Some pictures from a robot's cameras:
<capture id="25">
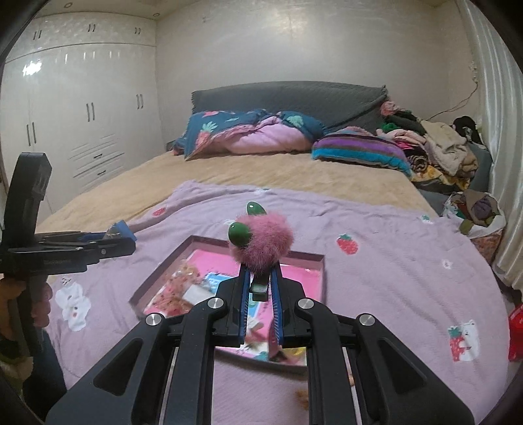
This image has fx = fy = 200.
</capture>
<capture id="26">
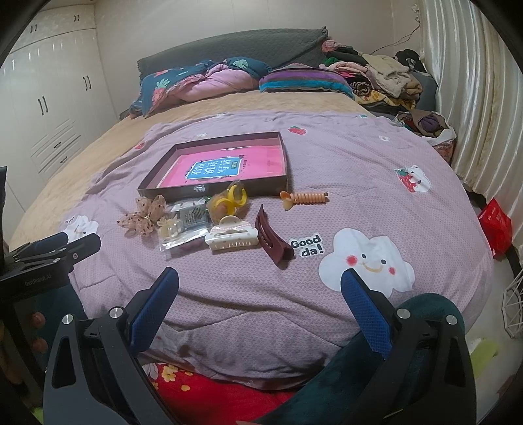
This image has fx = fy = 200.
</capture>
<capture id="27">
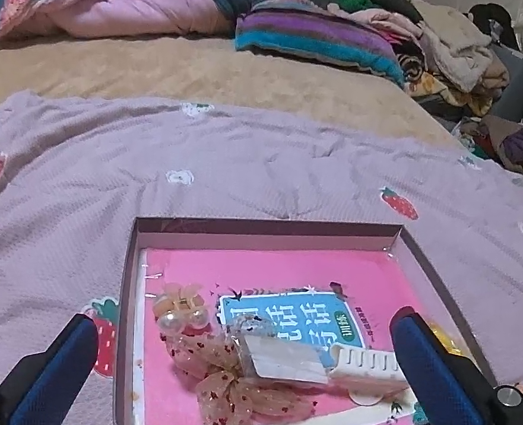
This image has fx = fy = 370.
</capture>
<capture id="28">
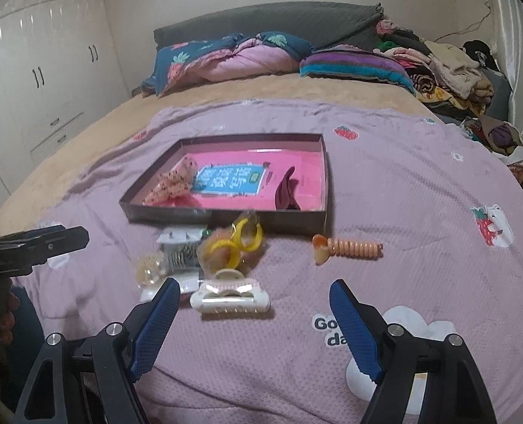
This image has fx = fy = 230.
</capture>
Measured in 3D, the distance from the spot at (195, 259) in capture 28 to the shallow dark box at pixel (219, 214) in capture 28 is 6 centimetres.
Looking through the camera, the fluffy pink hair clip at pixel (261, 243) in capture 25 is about 11 centimetres away.
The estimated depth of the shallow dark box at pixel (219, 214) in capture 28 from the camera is 28 centimetres.
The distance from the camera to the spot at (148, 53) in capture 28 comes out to 196 centimetres.
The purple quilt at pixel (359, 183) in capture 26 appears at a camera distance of 36 centimetres.
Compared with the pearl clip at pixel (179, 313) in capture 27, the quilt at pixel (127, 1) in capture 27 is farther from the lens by 72 centimetres.
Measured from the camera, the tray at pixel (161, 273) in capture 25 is 36 centimetres away.
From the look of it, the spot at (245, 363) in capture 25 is 22 centimetres from the camera.
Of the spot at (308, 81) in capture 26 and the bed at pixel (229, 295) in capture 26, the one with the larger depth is the spot at (308, 81) in capture 26.
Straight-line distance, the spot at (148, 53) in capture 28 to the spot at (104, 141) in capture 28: 208 centimetres.
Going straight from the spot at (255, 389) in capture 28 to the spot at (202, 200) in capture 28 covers 27 centimetres.
